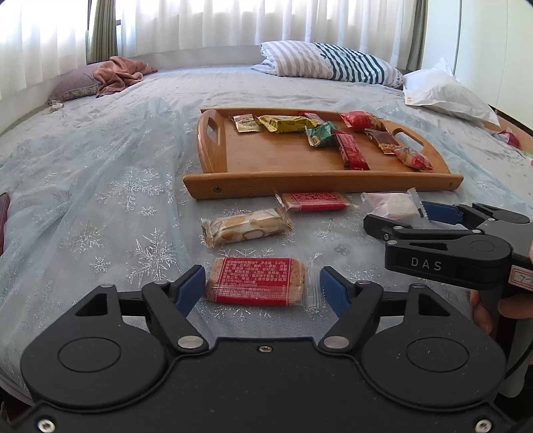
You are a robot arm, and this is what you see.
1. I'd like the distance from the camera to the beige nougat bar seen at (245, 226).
0.192 m
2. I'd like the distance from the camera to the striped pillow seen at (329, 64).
1.145 m
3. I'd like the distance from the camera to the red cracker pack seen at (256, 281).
0.155 m
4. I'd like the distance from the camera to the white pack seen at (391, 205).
0.217 m
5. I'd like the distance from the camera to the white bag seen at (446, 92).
0.806 m
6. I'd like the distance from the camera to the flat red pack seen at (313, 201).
0.227 m
